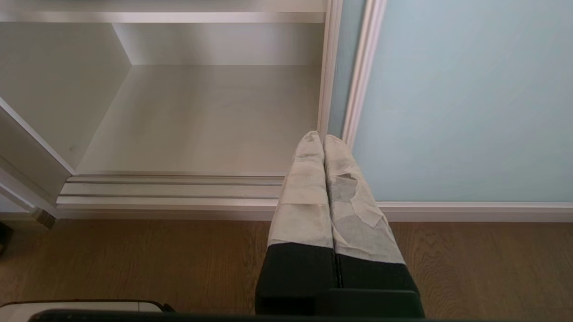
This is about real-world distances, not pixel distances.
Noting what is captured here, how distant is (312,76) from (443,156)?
1.764ft

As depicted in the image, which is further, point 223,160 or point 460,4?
point 223,160

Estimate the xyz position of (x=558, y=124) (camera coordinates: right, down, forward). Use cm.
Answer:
(49.6, -6.7, 54.1)

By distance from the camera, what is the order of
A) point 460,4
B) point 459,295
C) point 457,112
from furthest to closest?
point 459,295 → point 457,112 → point 460,4

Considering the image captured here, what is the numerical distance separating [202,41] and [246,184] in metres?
0.529

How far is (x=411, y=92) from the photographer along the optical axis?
475 mm

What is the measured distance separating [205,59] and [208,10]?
0.633 m

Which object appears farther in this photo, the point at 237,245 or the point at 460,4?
the point at 237,245

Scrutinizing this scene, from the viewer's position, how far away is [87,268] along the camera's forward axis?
2.453 feet

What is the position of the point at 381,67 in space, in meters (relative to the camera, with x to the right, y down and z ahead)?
(0.137, -0.135, 0.437)

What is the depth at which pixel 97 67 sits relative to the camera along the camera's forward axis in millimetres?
892

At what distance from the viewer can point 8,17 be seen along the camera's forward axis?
0.481m

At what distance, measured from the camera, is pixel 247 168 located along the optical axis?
822 millimetres

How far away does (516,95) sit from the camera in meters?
0.482

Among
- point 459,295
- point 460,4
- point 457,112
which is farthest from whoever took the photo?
point 459,295

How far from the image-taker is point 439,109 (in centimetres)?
50.6

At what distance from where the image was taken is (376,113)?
51.3 cm

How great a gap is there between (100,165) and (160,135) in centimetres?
17.3

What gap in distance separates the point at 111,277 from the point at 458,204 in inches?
35.04

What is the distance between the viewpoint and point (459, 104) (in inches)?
19.54

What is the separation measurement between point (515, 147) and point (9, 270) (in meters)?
1.175

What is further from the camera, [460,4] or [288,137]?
[288,137]

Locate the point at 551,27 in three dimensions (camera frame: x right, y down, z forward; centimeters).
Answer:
(34.4, -17.4, 38.5)
